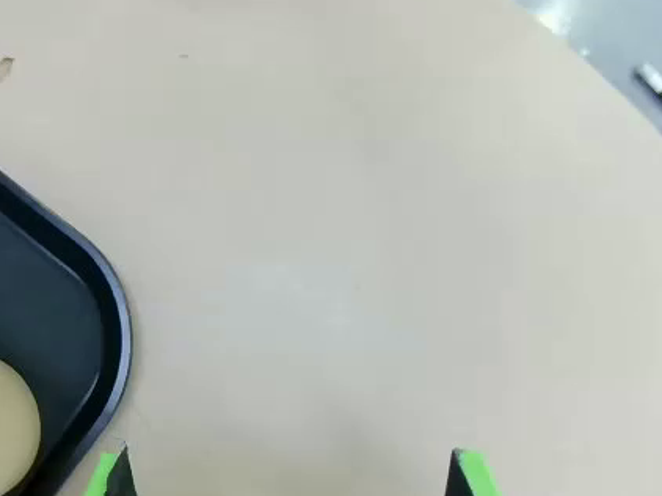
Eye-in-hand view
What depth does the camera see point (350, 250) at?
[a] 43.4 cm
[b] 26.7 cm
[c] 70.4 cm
[b] 26.7 cm
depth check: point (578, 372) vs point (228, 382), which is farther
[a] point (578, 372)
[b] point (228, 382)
[a] point (578, 372)
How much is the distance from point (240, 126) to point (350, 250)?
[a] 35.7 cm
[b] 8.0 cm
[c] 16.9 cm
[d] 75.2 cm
[b] 8.0 cm
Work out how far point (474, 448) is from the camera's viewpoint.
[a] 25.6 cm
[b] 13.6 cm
[a] 25.6 cm
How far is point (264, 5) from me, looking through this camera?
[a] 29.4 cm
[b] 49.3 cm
[a] 29.4 cm
